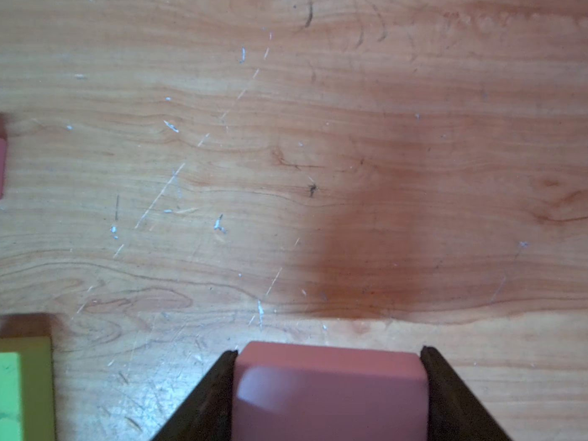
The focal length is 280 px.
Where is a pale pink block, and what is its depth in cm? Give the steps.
Pixel: (323, 403)
Opposite edges: (233, 401), (428, 405)
Apparent span = √((428 - 233)² + (405 - 401)²) = 195 px
Real span ≈ 5.1 cm
Depth = focal length · real span / apparent span = 280 · 5.1 / 195 = 7.3 cm
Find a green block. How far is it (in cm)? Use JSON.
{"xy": [3, 371], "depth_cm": 12.4}
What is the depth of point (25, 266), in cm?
14.1
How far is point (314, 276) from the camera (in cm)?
13.4
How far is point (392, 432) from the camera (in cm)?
7.2
